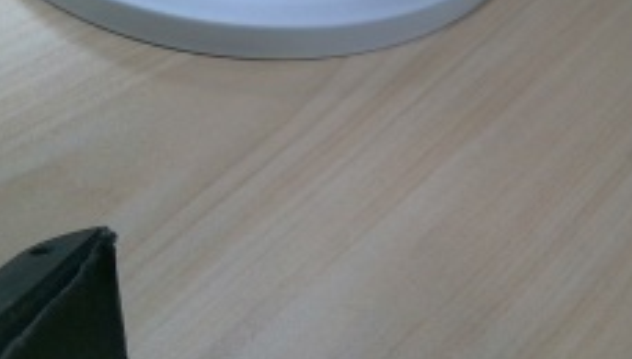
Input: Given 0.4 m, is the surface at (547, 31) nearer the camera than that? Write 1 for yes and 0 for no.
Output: 1
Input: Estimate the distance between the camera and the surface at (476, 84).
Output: 0.186 m
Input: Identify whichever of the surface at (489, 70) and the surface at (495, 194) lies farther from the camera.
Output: the surface at (489, 70)
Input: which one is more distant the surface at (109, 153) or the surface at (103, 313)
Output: the surface at (109, 153)
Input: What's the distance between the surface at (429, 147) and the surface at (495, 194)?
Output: 0.023 m
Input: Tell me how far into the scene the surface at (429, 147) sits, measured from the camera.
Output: 0.170 m
